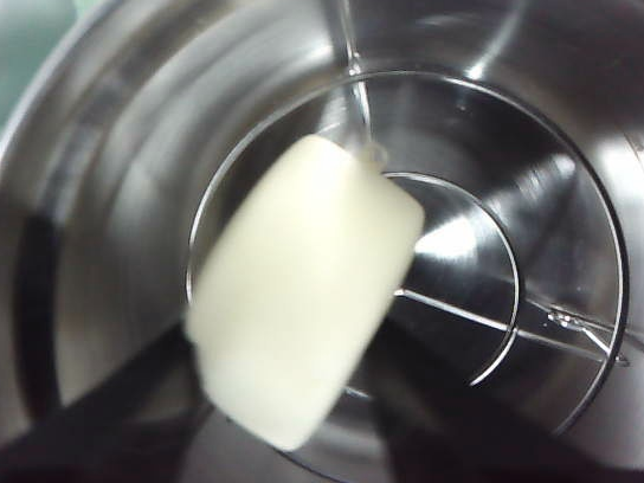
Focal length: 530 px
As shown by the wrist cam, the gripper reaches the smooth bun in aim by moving up.
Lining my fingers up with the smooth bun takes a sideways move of 0.3 cm right.
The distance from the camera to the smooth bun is 9.9 cm.
